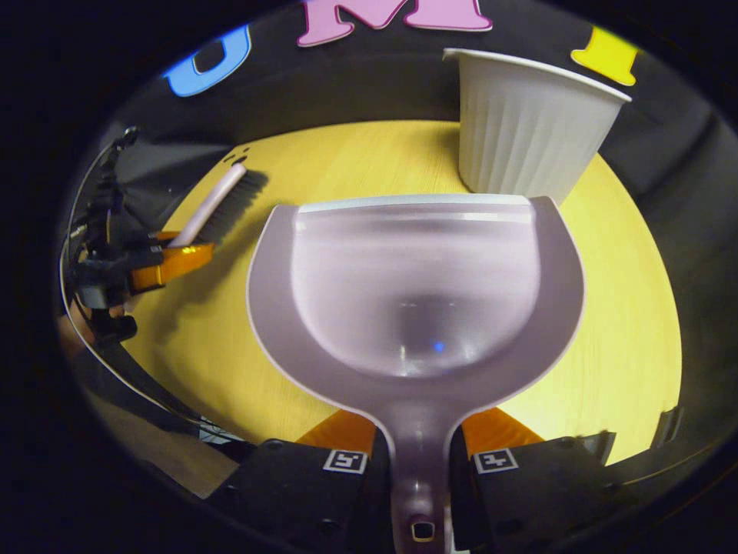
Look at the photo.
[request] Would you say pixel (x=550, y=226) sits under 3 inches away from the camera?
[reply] nope
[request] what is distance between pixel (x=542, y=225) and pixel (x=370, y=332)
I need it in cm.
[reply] around 15.0 centimetres
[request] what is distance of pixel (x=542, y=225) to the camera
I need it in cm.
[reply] around 14.2 centimetres
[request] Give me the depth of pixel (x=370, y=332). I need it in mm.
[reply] around 159 millimetres
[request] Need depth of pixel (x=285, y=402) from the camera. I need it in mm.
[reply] around 221 millimetres
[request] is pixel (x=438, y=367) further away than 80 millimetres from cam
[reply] yep
